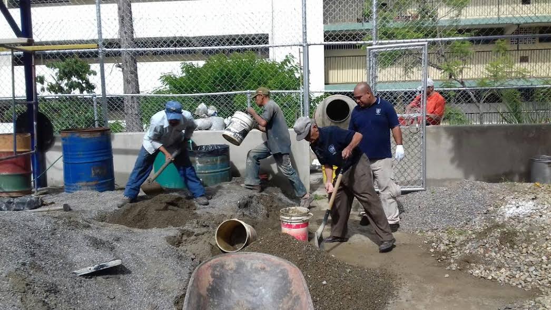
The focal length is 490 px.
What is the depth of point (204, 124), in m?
9.000
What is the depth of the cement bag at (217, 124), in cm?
909.4
